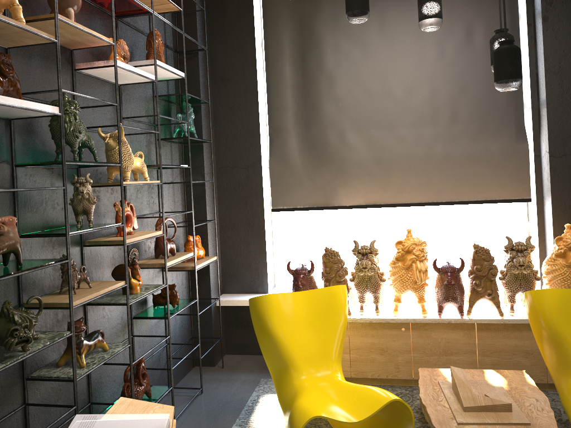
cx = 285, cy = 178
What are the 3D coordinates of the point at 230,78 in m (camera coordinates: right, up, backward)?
(-0.51, 0.91, -4.52)

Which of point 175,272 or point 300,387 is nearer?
point 300,387

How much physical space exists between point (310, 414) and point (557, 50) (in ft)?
10.5

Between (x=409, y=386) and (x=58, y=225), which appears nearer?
(x=58, y=225)

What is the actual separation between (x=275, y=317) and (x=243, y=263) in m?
1.56

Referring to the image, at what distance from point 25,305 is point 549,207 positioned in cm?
364

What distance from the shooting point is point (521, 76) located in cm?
228

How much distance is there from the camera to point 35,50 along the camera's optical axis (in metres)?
2.52

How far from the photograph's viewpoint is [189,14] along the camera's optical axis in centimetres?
428

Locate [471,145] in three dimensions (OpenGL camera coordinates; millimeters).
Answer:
(1548, 271, -4105)

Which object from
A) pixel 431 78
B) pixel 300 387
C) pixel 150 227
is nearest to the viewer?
pixel 300 387

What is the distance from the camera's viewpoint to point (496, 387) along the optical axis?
2.87 meters

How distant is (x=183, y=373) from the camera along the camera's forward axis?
13.3 ft

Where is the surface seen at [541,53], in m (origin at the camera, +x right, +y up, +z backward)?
(1.99, 0.97, -3.84)

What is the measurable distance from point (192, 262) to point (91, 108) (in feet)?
5.06

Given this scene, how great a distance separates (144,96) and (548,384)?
355 cm

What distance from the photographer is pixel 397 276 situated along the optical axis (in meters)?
3.59

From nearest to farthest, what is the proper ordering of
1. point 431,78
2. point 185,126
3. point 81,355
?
point 81,355, point 185,126, point 431,78

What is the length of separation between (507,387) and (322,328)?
1120 mm

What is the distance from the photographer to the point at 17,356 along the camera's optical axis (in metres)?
1.96

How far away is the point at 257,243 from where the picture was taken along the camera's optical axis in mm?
4485

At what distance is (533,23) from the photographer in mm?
3990

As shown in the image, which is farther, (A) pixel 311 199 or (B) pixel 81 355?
(A) pixel 311 199
